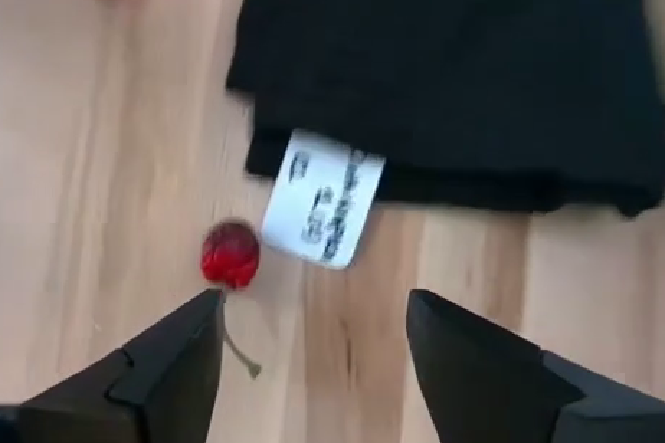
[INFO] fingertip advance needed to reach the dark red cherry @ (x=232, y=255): 5 cm
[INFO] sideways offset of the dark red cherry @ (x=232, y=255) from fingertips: 3 cm to the left
